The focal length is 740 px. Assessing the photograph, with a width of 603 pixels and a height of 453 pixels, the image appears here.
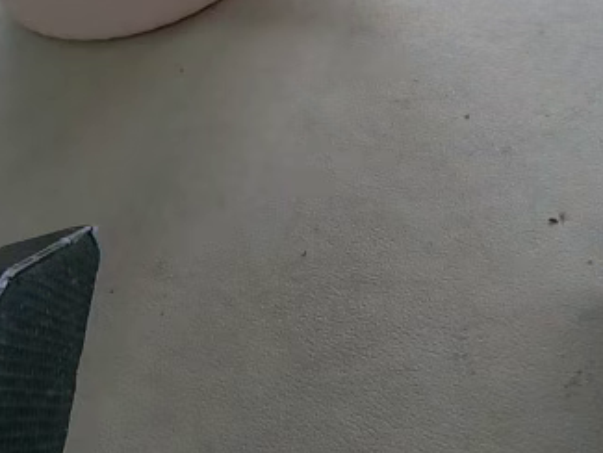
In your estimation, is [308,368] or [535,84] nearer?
[308,368]

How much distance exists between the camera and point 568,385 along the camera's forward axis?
10.0cm

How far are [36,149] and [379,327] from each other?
0.077 meters

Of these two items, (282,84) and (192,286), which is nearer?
(192,286)

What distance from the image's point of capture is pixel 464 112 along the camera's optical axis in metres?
0.131

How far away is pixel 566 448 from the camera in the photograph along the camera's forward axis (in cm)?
9.5

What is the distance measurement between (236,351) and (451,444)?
33mm

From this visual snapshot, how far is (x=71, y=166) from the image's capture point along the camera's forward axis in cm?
13.8

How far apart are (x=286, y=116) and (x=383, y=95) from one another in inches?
0.73

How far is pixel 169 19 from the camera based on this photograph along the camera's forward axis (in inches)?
6.12

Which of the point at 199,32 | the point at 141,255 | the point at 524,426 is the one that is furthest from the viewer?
the point at 199,32

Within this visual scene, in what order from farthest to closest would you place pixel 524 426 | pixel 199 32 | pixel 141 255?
pixel 199 32 > pixel 141 255 > pixel 524 426

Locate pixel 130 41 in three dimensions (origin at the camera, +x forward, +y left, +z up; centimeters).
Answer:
(15.8, 3.8, 4.1)

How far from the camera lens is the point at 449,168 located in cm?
12.5

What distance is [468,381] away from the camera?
0.336ft

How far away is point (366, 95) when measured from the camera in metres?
0.138

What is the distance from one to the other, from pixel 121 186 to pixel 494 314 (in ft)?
0.225

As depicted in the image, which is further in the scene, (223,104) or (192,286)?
(223,104)

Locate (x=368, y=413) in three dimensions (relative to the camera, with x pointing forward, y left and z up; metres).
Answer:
(0.102, -0.009, -0.025)

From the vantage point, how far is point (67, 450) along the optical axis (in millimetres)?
104

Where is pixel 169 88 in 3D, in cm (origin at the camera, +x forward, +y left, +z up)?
(14.7, 2.7, 2.8)

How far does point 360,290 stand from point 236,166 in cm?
3.5

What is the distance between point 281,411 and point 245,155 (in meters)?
0.050
